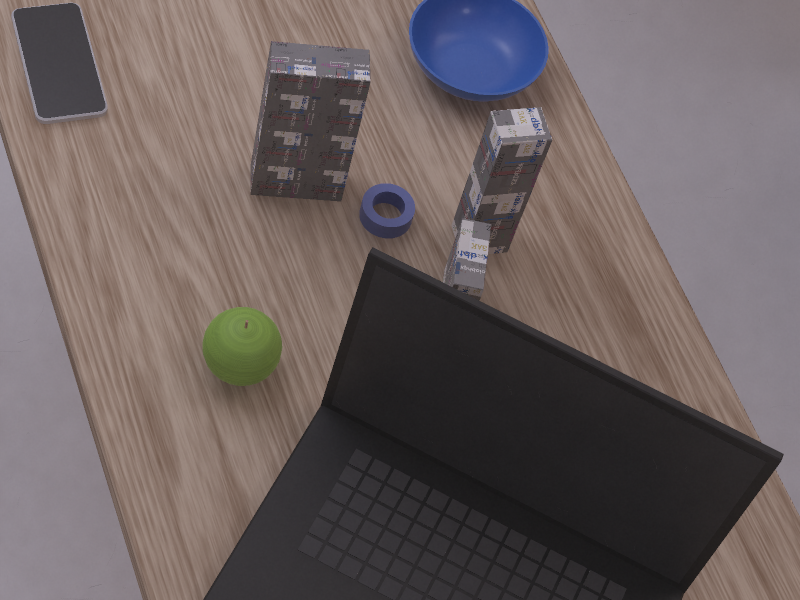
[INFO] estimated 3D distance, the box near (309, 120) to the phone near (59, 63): 0.3 meters
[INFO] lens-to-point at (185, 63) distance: 1.7 meters
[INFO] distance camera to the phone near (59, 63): 1.7 meters
